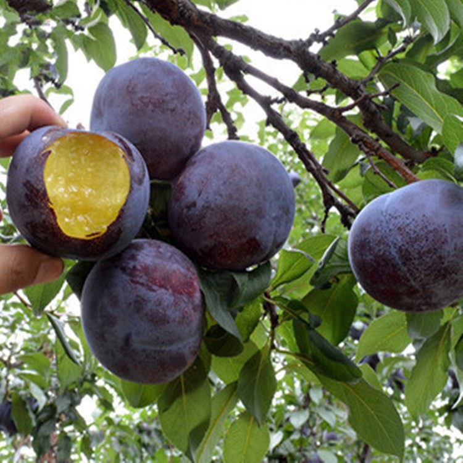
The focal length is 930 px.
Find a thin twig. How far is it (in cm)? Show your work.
Location: (215, 93)
Edge pixels: (195, 36), (229, 139)
Apparent size = sqrt((229 - 195)^2 + (139 - 36)^2) = 108 px
Physical size: about 5.7 cm
Distance = focal length * physical size / apparent size = 930 * 5.7 / 108 = 49.1 cm
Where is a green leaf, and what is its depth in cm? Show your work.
Location: (428, 373)
Edge pixels: (412, 416), (448, 322)
Apparent size = sqrt((448 - 412)^2 + (416 - 322)^2) = 101 px
Physical size: about 5.7 cm
Distance = focal length * physical size / apparent size = 930 * 5.7 / 101 = 52.5 cm
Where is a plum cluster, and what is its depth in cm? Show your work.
Location: (115, 206)
Edge pixels: (133, 60), (165, 381)
Apparent size = sqrt((165 - 133)^2 + (381 - 60)^2) = 323 px
Physical size: about 13.4 cm
Distance = focal length * physical size / apparent size = 930 * 13.4 / 323 = 38.6 cm
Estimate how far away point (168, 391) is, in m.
0.457
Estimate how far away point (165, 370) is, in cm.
38.8
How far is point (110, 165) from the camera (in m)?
0.384
